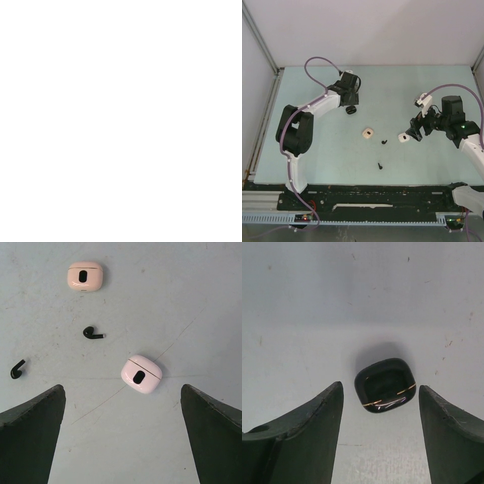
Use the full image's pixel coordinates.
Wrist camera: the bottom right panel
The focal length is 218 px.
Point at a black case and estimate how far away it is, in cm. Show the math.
Location: (385, 384)
Endpoints: (358, 396), (412, 374)
Apparent size = √((412 - 358)² + (396 - 374)²) = 58 px
True size ≈ 5.1 cm
Depth = focal length × true size / apparent size = 218 × 5.1 / 58 = 19.2 cm
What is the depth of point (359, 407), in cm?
21.6
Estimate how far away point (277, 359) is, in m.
0.21
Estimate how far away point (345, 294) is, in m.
0.20
